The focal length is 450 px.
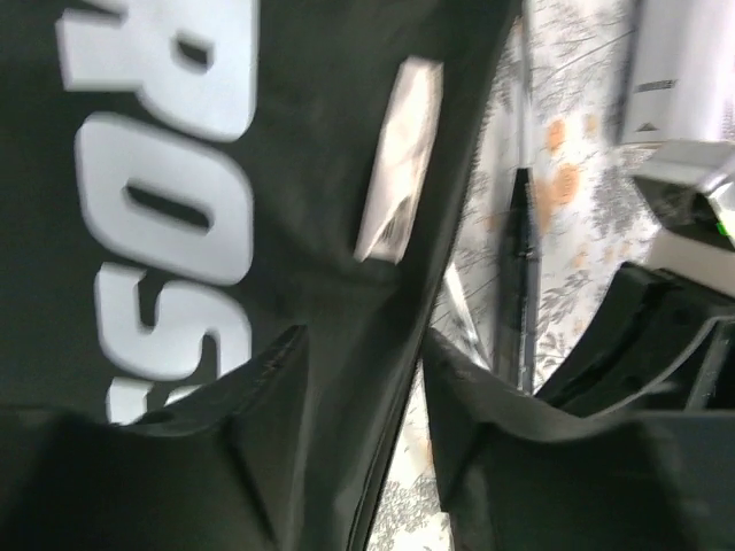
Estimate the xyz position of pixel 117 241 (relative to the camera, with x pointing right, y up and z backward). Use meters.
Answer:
(-0.087, 0.013, -0.153)

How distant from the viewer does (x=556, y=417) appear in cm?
8.0

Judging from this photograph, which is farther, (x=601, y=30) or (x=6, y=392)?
(x=601, y=30)

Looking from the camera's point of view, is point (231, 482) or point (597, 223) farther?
point (597, 223)

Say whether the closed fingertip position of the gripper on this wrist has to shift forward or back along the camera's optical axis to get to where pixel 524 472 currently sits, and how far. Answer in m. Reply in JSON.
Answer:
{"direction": "back", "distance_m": 0.096}

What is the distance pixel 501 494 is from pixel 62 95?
0.167 meters

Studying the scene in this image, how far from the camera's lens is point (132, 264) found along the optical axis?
0.158 meters

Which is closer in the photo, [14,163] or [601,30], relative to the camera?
[14,163]

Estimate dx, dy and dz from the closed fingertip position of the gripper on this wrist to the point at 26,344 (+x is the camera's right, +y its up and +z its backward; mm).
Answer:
(-114, -3, 0)

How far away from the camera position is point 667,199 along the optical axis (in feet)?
0.638

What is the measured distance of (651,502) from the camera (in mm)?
35

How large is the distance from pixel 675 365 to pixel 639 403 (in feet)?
0.086

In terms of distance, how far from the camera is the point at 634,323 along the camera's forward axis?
0.197 meters

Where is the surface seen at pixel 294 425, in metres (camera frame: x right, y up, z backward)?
(-0.021, -0.041, -0.126)

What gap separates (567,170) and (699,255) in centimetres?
15.0

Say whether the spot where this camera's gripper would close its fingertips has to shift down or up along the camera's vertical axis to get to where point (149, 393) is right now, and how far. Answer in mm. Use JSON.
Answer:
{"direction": "down", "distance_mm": 25}

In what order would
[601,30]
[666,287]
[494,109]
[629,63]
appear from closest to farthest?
[666,287], [494,109], [601,30], [629,63]

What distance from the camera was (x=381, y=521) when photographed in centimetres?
29.2

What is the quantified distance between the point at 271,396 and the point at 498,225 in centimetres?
23.5

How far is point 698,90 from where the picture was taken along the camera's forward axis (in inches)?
12.11

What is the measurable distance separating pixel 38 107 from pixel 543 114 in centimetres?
27.9

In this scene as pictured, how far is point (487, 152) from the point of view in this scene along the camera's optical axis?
27.7cm

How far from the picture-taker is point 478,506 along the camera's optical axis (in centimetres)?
7.5

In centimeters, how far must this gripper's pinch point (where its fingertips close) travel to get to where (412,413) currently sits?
15.7

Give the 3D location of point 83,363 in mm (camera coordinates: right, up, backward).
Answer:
(-102, -30, -158)

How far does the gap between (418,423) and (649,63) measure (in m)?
0.305

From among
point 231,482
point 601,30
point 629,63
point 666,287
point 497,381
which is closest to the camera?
point 231,482
